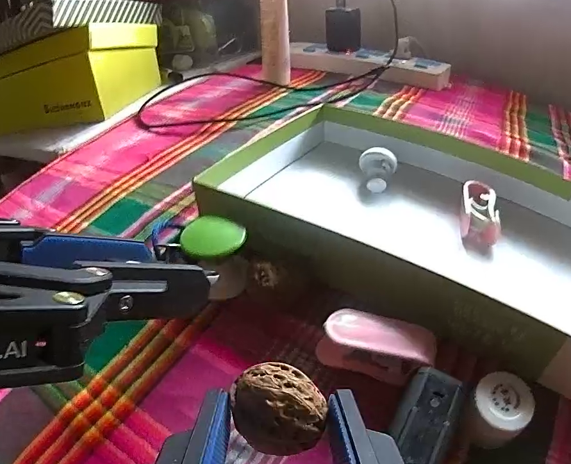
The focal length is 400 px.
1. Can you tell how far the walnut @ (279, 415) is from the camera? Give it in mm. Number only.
102
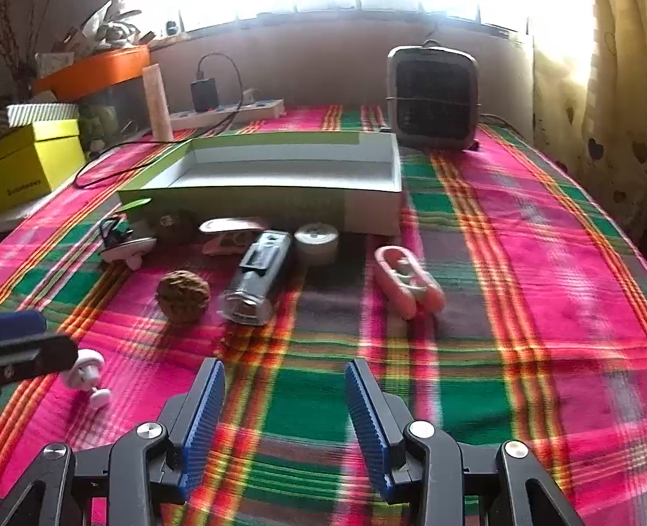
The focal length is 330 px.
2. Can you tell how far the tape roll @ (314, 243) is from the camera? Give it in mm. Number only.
202
